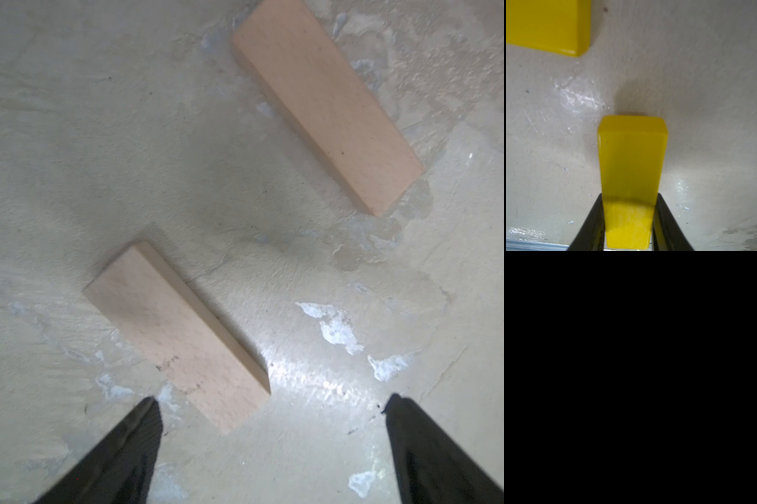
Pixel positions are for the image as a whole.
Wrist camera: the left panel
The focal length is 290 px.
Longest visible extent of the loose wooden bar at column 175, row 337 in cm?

8.9

